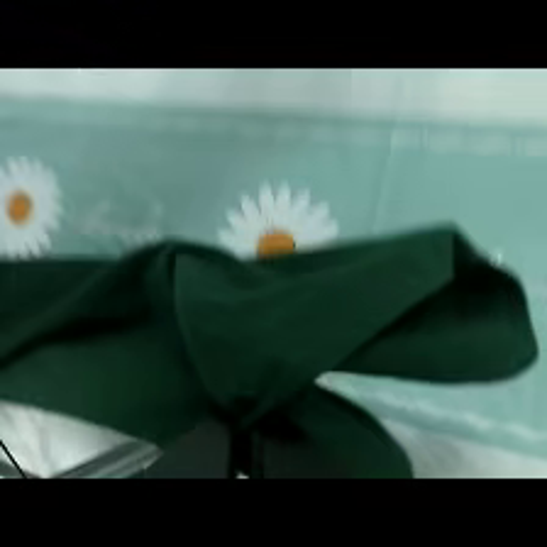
Input: Distance, the point at (511, 186) to the point at (455, 431)? Use inches.
Output: 7.7
Input: Assess if the point at (108, 133) is at a larger distance from the camera than the point at (333, 152).
Output: Yes
Input: Measure the point at (445, 103) to the point at (269, 201), straight line. Use inches.
Output: 6.5
Input: The point at (455, 431) is how far from the camera? Use inches.
Output: 17.5
Input: How far do you reckon the point at (108, 133) is from the point at (333, 152)? Use inches.
Output: 9.5
Input: What depth does the camera see the point at (445, 103) at? Use inches.
Output: 17.8
Input: How far from the camera would you say the point at (511, 186) is? Use inches.
Output: 16.9
Input: For this photo, is the point at (269, 201) or the point at (32, 157) closer to the camera?
Output: point at (269, 201)
